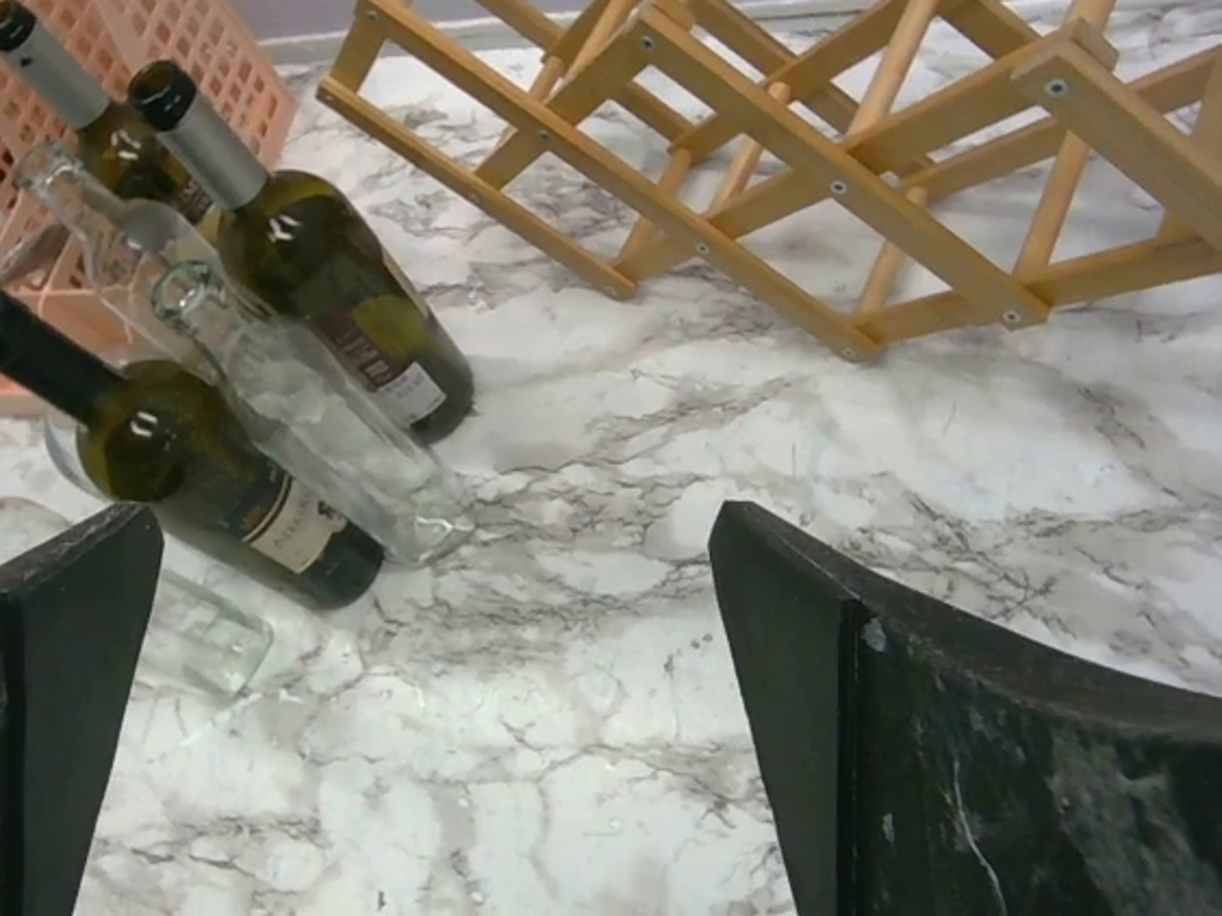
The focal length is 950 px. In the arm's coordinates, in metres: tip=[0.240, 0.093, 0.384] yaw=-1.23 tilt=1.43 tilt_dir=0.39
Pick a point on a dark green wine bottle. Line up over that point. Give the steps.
Dark green wine bottle: pixel (170, 454)
Spot straight below the gripper: (743, 824)
Offset right in the image ≈ -0.206 m
Offset up in the image ≈ 0.139 m
Image right, in the arm's axes = (cos(yaw), sin(yaw)) = (cos(-1.23), sin(-1.23)) = (0.334, -0.942)
Image up, in the arm's axes = (-sin(yaw), cos(yaw)) = (0.942, 0.334)
Move = offset right × image right + offset up × image up = -0.206 × (0.334, -0.942) + 0.139 × (0.942, 0.334) = (0.062, 0.240) m
Target = tip + move = (0.240, 0.093) + (0.062, 0.240) = (0.302, 0.333) m
Distance to move = √(0.062² + 0.240²) = 0.248 m
Lined up already (within 0.02 m)? 0.248 ≥ 0.02, so no
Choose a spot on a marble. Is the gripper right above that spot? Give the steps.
Marble: pixel (1097, 472)
Spot straight below the gripper: (743, 824)
Offset right in the image ≈ 0.194 m
Offset up in the image ≈ 0.149 m
Image right, in the arm's axes = (cos(yaw), sin(yaw)) = (cos(-1.23), sin(-1.23)) = (0.334, -0.942)
Image up, in the arm's axes = (-sin(yaw), cos(yaw)) = (0.942, 0.334)
Move = offset right × image right + offset up × image up = 0.194 × (0.334, -0.942) + 0.149 × (0.942, 0.334) = (0.205, -0.133) m
Target = tip + move = (0.240, 0.093) + (0.205, -0.133) = (0.445, -0.040) m
Distance to move = √(0.205² + (-0.133)²) = 0.244 m
Lined up (within 0.02 m)? 0.244 ≥ 0.02, so no
